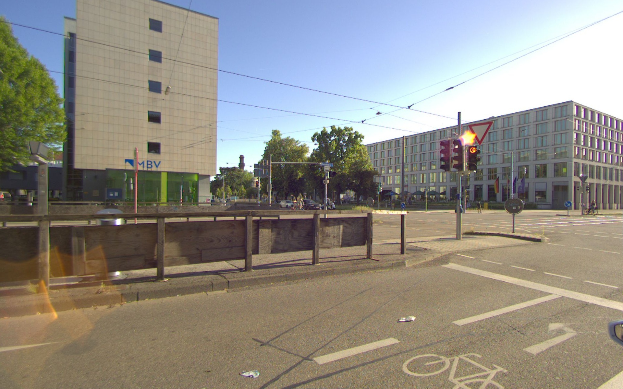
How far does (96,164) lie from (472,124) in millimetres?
35647

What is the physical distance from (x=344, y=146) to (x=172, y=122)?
1490 inches

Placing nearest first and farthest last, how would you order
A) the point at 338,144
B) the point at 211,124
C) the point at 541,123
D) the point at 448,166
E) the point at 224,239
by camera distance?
the point at 224,239, the point at 448,166, the point at 211,124, the point at 338,144, the point at 541,123

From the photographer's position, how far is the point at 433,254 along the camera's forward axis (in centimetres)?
810

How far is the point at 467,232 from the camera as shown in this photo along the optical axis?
1294cm

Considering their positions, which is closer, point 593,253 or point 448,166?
point 593,253

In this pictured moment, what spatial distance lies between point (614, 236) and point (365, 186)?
45.4 meters

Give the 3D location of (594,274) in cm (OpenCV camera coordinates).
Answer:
(572, 151, 652)

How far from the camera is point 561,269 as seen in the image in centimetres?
687

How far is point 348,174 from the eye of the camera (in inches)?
2398

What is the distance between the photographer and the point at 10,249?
419 cm

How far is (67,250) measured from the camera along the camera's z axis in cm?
450

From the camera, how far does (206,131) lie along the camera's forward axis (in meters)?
38.6

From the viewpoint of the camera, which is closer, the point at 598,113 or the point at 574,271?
the point at 574,271

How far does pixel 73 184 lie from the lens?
4337 cm

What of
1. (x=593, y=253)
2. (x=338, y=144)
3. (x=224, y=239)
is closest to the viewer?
(x=224, y=239)

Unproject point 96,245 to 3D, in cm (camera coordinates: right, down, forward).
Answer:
(-317, 69, 466)

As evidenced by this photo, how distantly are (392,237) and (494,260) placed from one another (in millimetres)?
4115

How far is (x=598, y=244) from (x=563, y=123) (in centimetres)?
7728

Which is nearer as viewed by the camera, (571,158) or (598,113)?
(571,158)

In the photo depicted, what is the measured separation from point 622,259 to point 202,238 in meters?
10.1

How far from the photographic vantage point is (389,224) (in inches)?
673

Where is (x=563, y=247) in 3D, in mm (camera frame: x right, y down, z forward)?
(7651, 1506, 9797)
